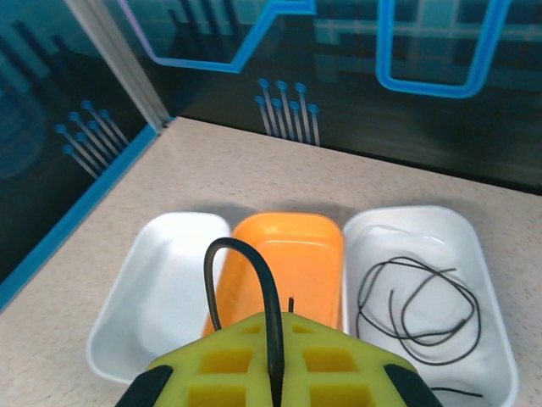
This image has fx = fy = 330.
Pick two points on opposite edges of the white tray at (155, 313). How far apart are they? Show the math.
Physical size: about 24.8 cm
Opposite edges: (122, 382), (203, 214)
Size in pixels = sqrt((203 - 122)^2 + (382 - 214)^2) = 187 px
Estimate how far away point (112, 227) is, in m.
0.638
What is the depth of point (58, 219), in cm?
69.6
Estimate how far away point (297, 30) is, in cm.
47.2
